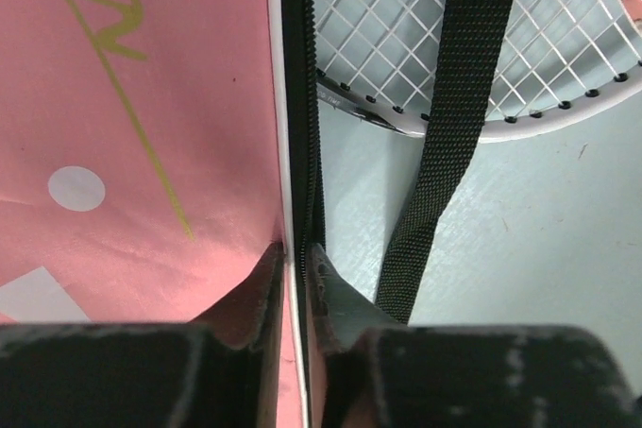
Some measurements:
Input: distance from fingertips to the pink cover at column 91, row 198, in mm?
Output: 70 millimetres
